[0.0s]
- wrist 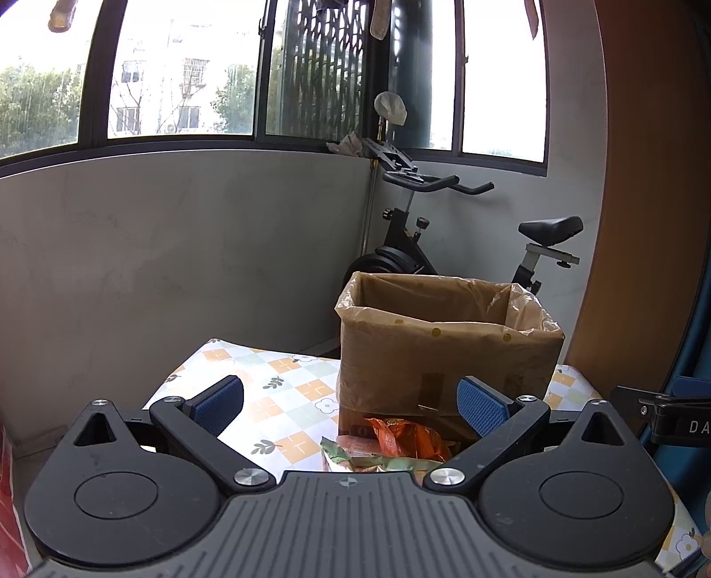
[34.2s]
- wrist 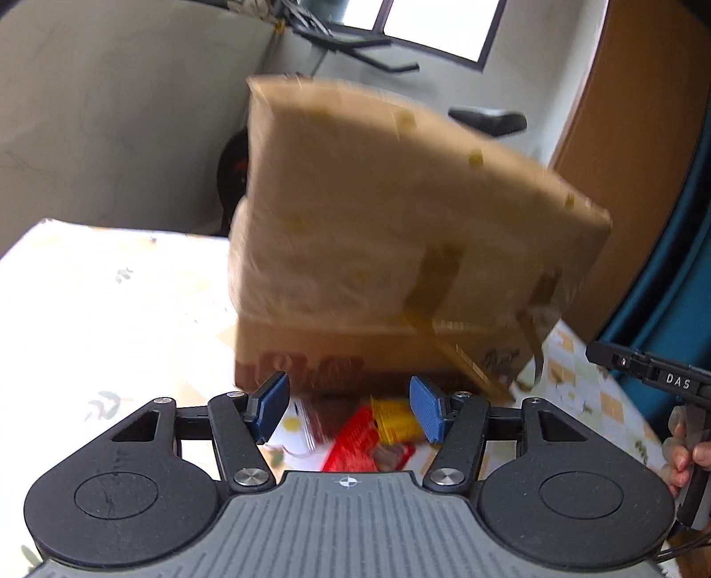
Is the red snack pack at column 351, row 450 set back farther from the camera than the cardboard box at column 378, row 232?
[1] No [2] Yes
[2]
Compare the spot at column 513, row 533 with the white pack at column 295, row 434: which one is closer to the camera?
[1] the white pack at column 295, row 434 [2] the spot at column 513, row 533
[2]
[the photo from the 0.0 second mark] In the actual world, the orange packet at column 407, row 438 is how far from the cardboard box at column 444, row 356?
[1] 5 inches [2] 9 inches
[1]
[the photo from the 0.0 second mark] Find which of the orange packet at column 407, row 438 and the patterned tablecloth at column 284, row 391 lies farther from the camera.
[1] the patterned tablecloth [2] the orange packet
[1]
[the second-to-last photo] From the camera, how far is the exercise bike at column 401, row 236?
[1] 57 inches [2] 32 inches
[1]
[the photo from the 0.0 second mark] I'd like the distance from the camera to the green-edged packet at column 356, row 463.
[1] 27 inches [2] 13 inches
[2]
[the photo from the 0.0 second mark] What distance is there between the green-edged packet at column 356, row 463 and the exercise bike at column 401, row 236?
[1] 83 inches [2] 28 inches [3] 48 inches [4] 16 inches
[3]
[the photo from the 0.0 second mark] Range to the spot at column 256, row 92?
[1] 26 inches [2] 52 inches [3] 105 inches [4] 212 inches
[2]
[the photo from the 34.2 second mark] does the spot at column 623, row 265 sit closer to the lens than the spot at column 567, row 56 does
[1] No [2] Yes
[2]
